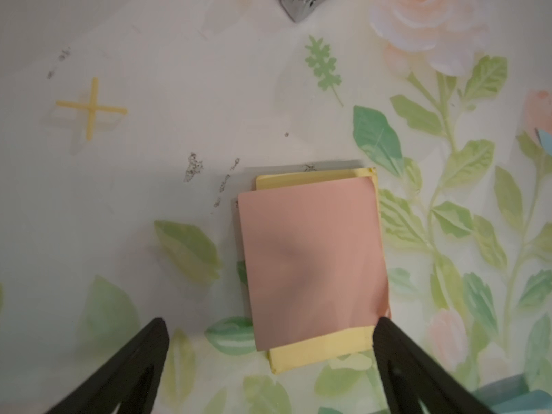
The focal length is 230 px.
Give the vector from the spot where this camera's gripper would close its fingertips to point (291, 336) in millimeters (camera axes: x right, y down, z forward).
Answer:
(9, 14, 24)

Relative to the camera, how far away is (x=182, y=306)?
129 millimetres

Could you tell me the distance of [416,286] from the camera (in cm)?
16.3

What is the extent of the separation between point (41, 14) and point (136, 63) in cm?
5.1

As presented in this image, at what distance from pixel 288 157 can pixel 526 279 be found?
209 millimetres

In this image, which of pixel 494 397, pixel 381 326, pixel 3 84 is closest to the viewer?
pixel 381 326

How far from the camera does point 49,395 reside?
115mm

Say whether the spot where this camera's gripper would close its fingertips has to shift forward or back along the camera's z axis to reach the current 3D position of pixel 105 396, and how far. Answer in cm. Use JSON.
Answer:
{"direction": "back", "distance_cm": 3.4}

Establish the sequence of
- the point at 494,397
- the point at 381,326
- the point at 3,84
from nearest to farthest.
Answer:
the point at 381,326 < the point at 3,84 < the point at 494,397

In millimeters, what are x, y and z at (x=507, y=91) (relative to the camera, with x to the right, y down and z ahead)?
(191, -90, 191)

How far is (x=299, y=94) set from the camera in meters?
0.150

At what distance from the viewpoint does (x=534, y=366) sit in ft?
0.599

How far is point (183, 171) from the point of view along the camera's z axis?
13.2 cm

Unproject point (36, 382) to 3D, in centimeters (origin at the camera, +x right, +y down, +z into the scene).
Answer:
(-11.7, 8.0, 11.4)

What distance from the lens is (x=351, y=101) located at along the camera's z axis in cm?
15.8

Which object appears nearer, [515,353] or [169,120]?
[169,120]

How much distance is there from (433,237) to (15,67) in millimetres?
268

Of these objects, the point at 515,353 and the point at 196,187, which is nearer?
the point at 196,187

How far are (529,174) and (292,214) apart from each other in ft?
0.698

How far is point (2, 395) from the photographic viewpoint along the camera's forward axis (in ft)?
0.363

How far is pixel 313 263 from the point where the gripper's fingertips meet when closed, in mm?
39

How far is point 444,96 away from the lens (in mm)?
176

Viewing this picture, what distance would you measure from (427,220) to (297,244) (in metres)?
0.107

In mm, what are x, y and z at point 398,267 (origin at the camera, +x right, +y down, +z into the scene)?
(84, 38, 160)

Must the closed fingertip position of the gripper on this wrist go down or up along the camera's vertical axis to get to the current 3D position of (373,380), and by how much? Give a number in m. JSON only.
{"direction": "down", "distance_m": 0.056}

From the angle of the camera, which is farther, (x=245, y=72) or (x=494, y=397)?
(x=494, y=397)

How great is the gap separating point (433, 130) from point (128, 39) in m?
0.209
